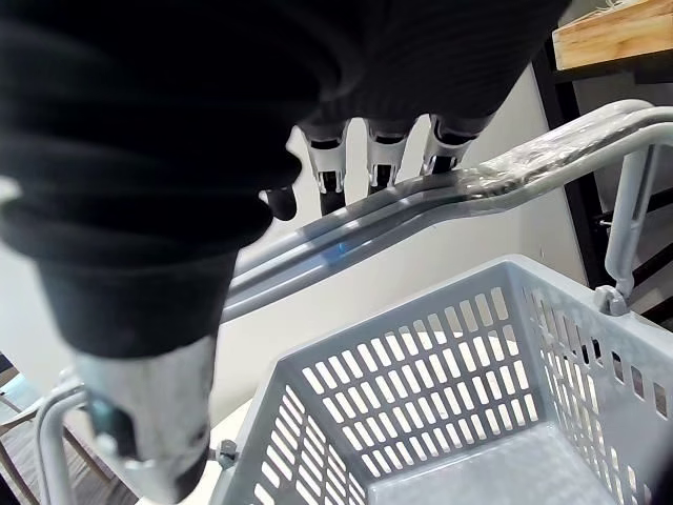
How far is point (191, 354) from me, looking through this camera?
[1] 7cm [2] 4cm
Answer: 1
Determine the distance from point (191, 354) to point (425, 195).
[1] 12cm [2] 46cm [3] 23cm
Answer: 1
how much deeper in the frame is point (619, 365) than point (296, 264)
[1] 5cm [2] 3cm [3] 2cm
Answer: 1
Which of point (425, 195) and point (226, 248) is the camera farther from?
[1] point (425, 195) [2] point (226, 248)
Answer: 1
